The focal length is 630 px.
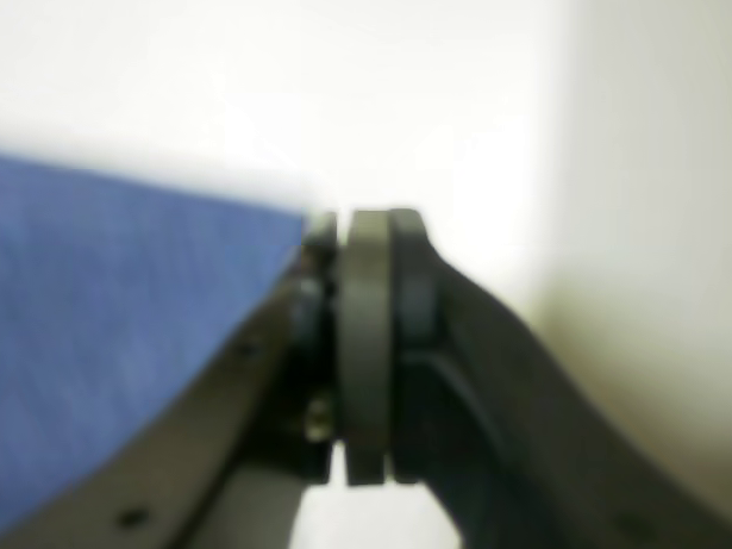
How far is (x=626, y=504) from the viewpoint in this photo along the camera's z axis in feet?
0.198

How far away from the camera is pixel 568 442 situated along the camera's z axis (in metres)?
0.068

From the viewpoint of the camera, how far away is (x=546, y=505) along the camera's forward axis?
2.40 inches

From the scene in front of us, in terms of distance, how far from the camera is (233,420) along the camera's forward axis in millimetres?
72

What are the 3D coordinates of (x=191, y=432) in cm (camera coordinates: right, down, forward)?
(-2.0, 1.8, 7.1)

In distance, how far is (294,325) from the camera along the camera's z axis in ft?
0.291

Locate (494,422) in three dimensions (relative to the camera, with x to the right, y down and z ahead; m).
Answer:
(0.015, 0.017, 0.072)

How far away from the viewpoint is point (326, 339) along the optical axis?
0.095 metres

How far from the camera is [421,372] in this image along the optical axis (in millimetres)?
88

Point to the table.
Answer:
(92,7)

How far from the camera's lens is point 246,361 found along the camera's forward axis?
8.3cm

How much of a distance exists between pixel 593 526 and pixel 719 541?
0.43 inches
